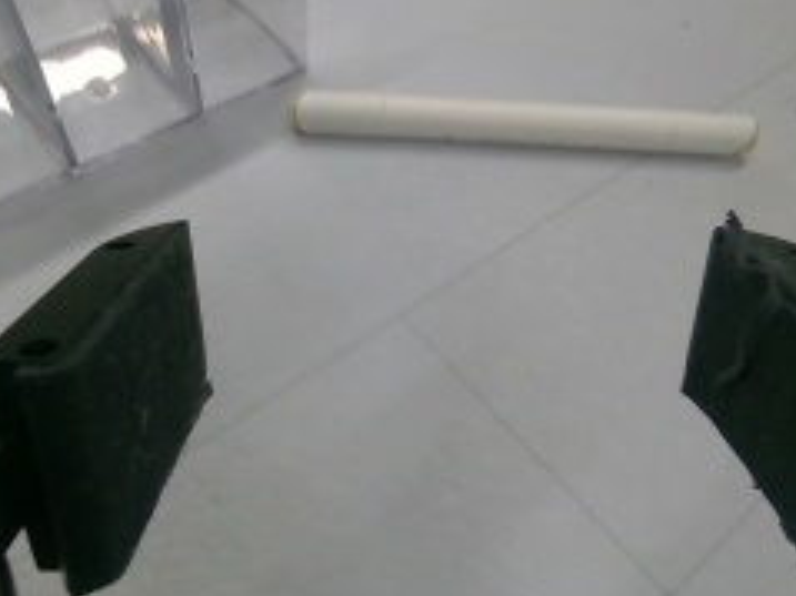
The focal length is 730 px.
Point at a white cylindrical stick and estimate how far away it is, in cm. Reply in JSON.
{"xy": [334, 114], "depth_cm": 21.8}
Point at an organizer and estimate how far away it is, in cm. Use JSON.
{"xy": [4, 58], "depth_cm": 16.9}
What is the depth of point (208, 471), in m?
0.164
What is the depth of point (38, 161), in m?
0.206
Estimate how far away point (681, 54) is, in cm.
26.0
